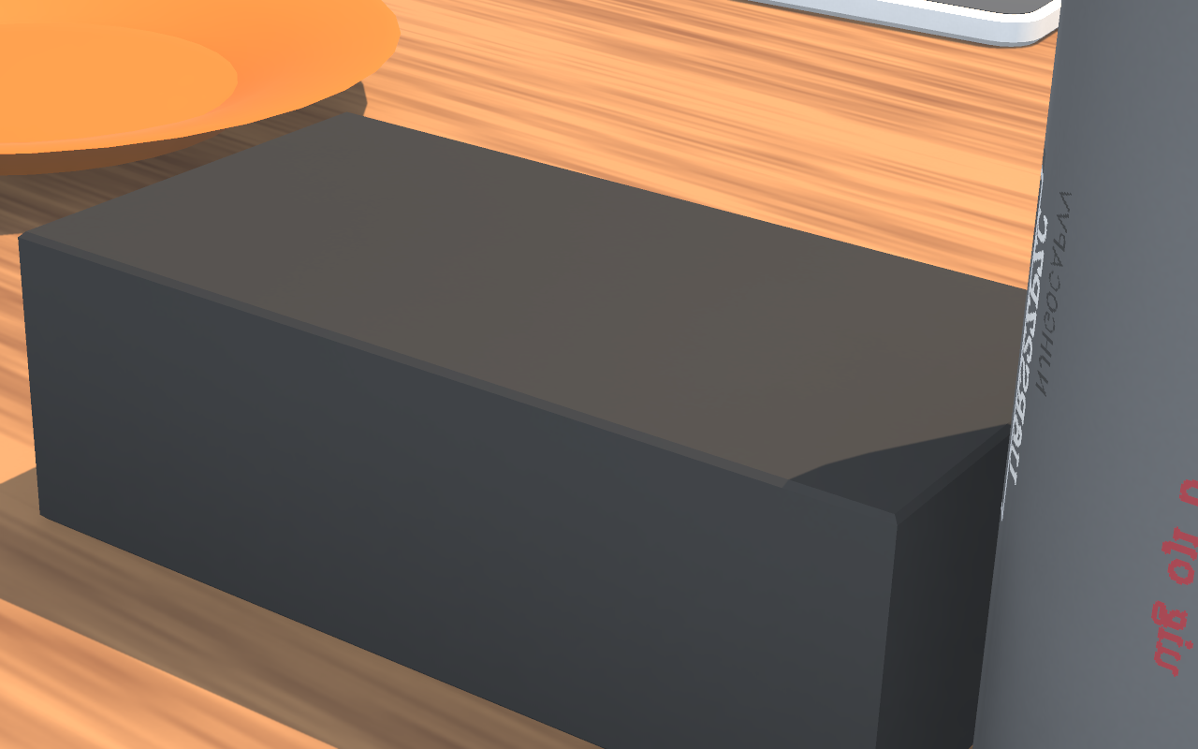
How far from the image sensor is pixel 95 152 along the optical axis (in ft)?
1.483

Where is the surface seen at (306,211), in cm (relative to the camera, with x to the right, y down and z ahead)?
(-4.1, -2.3, 31.9)

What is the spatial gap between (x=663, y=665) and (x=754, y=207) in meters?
0.198

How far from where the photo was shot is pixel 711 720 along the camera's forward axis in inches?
10.48

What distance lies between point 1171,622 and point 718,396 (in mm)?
67

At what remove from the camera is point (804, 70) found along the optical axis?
0.538 m

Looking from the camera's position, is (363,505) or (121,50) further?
(121,50)

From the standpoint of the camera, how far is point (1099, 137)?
214 mm

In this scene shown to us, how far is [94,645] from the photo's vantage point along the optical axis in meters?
0.297

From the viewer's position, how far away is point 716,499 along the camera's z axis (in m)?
0.255

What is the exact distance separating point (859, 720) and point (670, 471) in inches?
1.37

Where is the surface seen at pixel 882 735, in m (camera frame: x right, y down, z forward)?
(0.032, 0.040, 0.254)

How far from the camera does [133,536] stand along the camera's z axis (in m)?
0.316

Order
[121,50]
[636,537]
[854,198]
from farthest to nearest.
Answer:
[121,50] → [854,198] → [636,537]

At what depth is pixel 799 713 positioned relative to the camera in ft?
0.847

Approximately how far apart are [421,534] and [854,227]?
0.599 ft

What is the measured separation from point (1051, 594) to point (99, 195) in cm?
26.5

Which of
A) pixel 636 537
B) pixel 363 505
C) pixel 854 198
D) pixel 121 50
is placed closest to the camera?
pixel 636 537

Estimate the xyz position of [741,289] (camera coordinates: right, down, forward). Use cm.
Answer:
(1.9, -1.1, 29.8)

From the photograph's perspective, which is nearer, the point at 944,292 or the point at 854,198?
the point at 944,292

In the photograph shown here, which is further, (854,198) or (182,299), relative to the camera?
(854,198)

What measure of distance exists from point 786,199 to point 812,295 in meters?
0.163

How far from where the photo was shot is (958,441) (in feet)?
0.850
